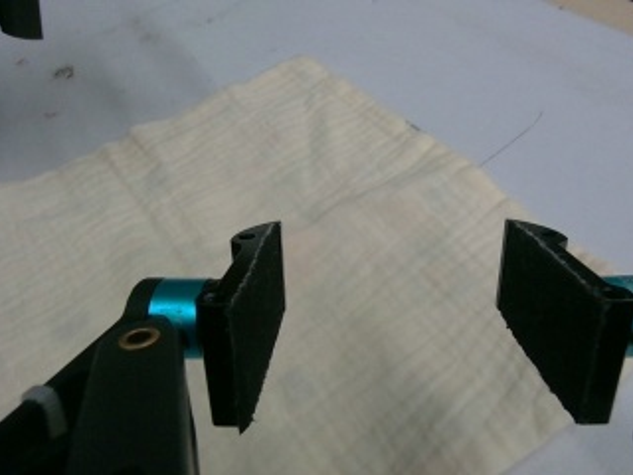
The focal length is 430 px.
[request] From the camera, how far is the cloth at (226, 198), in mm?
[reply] It's about 252 mm away.
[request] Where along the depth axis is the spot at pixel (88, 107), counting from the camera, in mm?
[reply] 327 mm or so.
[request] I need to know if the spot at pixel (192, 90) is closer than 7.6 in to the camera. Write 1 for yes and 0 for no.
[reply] 0
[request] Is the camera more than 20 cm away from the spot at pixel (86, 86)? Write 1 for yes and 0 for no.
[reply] 1
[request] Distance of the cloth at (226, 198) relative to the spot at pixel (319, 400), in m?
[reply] Looks like 0.128 m.
